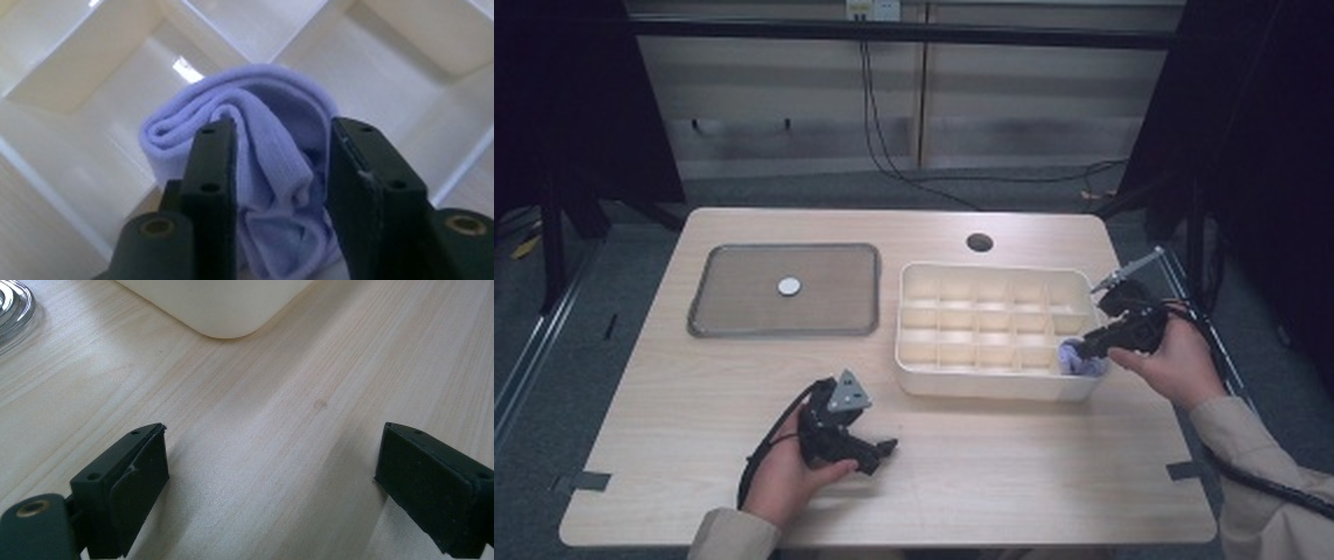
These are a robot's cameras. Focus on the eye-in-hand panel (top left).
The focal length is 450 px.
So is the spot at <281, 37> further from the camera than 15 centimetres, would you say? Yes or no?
Yes.

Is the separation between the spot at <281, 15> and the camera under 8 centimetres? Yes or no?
No.

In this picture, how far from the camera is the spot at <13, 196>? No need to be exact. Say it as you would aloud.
Nineteen centimetres.

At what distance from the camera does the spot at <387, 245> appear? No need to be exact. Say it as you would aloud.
Seven centimetres.

